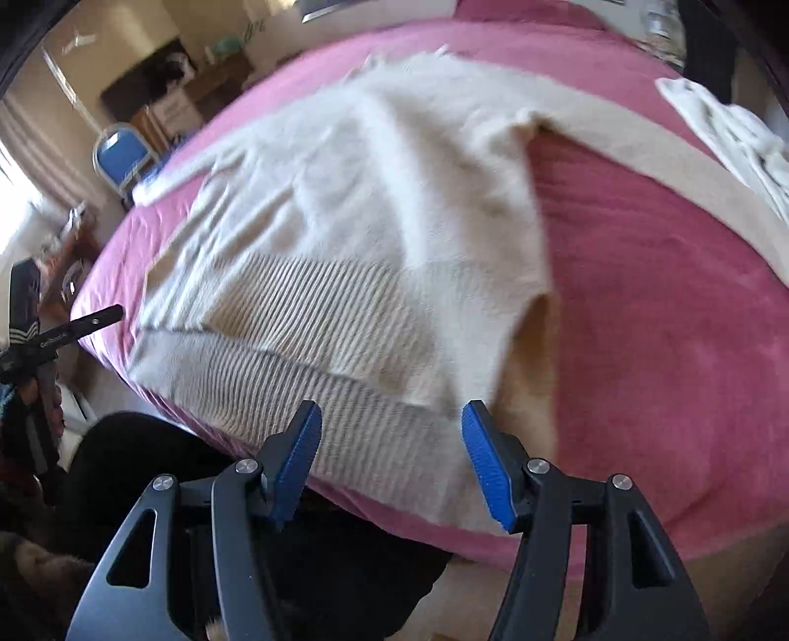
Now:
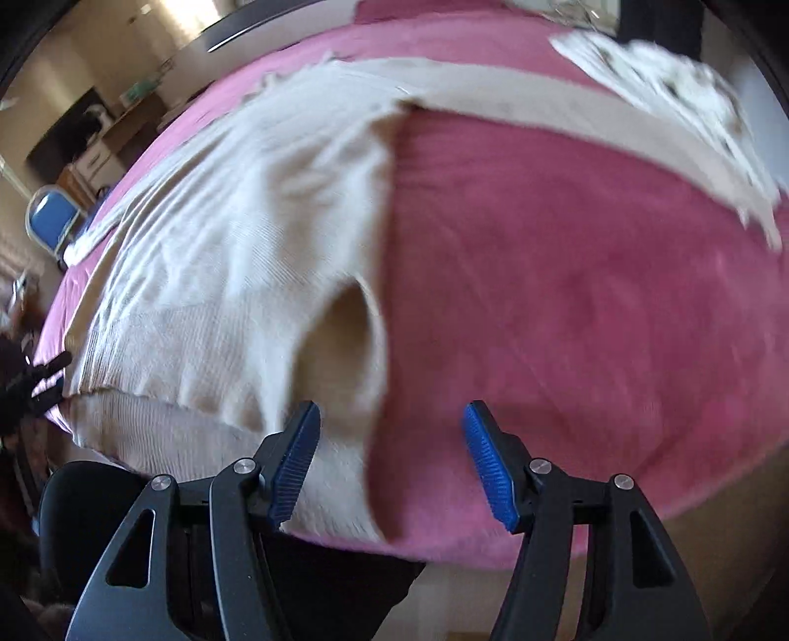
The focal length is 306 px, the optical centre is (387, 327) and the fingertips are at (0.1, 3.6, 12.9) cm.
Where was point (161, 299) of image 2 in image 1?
[300, 247]
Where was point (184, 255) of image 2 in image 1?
[331, 207]
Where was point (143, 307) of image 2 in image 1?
[272, 252]
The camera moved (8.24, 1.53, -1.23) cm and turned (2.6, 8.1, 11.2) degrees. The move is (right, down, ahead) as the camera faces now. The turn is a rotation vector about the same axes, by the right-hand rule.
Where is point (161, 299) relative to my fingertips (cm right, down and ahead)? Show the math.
Same point in image 1: (300, 247)
Lens distortion: too large to triangulate
Depth by eye ≈ 21.9 cm
Right of the camera ≈ -20.4 cm
Down from the camera ≈ -2.6 cm
Offset = (right, down, depth) - fingertips = (-20.4, -2.6, 21.9) - (0.1, 3.6, 12.9) = (-20.5, -6.2, 9.0) cm
Would closing now pinch that exact spot? no
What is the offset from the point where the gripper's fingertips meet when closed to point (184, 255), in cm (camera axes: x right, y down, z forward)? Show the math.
Same point in image 1: (331, 207)
Lens distortion: too large to triangulate
Depth by eye ≈ 23.6 cm
Right of the camera ≈ -19.1 cm
Down from the camera ≈ -6.8 cm
Offset = (right, down, depth) - fingertips = (-19.1, -6.8, 23.6) - (0.1, 3.6, 12.9) = (-19.2, -10.4, 10.7) cm
Would closing now pinch that exact spot? no
